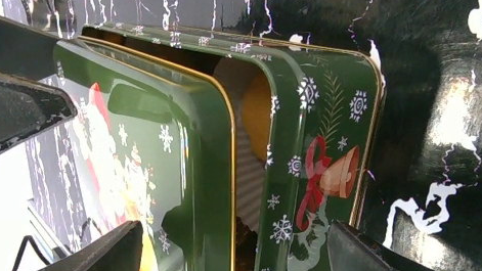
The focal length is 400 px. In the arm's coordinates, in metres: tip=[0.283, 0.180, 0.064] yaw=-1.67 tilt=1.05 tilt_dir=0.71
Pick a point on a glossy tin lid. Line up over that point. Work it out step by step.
Glossy tin lid: pixel (150, 131)
Going straight down, the gripper lands at: (233, 231)
Offset right in the picture ≈ -0.014 m
Offset up in the picture ≈ 0.038 m
Picture right, in the arm's axes = (cos(yaw), sin(yaw)) = (cos(-1.67), sin(-1.67)) = (-0.099, -0.995)
Picture up, in the arm's axes = (-sin(yaw), cos(yaw)) = (0.995, -0.099)
Move = offset right × picture right + offset up × picture up = -0.014 × (-0.099, -0.995) + 0.038 × (0.995, -0.099) = (0.039, 0.010) m
Goal = tip + move = (0.283, 0.180) + (0.039, 0.010) = (0.322, 0.190) m
Length of the move = √(0.039² + 0.010²) = 0.040 m
Lined up to begin with (within 0.02 m)? 0.040 ≥ 0.02, so no
